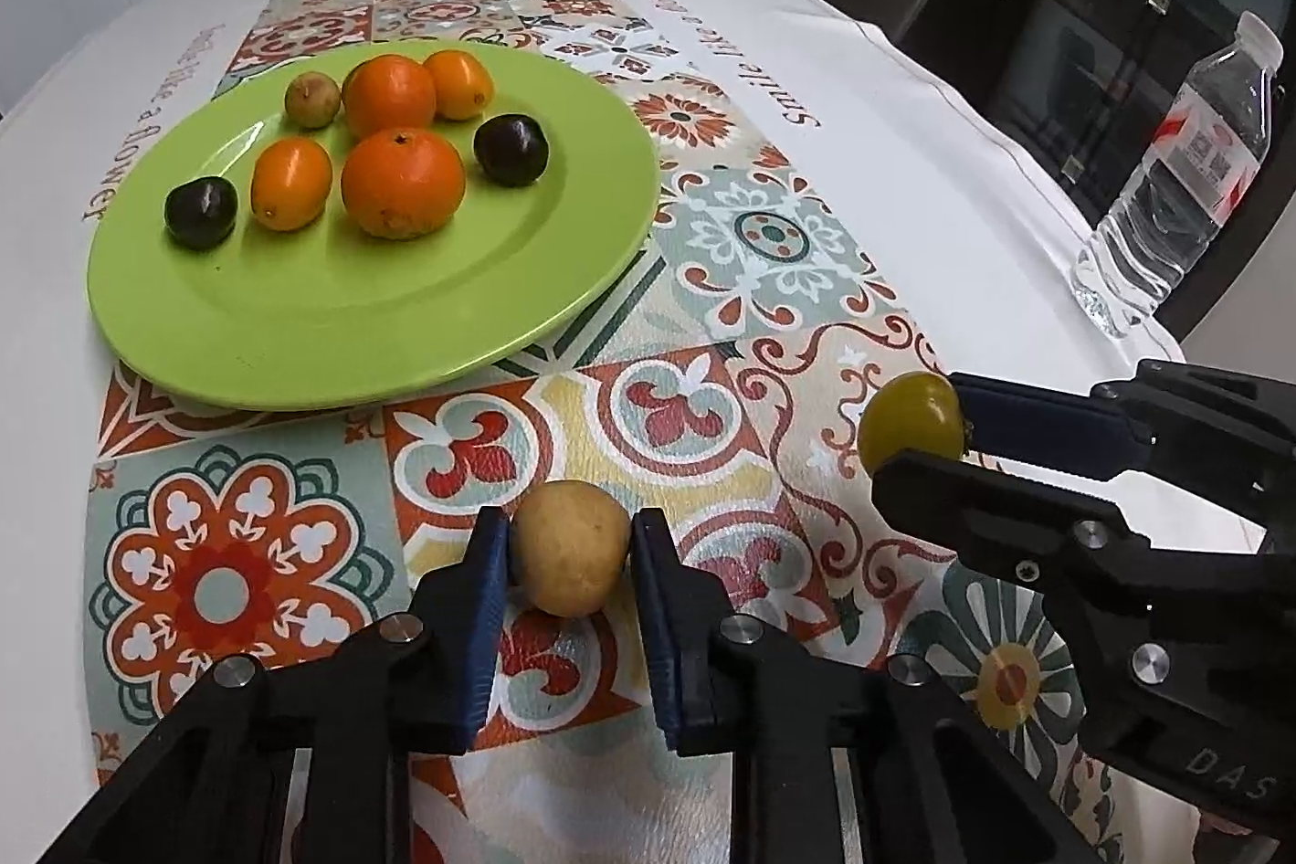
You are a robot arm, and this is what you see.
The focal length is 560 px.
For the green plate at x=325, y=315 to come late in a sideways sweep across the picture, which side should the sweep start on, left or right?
right
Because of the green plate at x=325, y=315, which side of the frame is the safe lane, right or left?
right
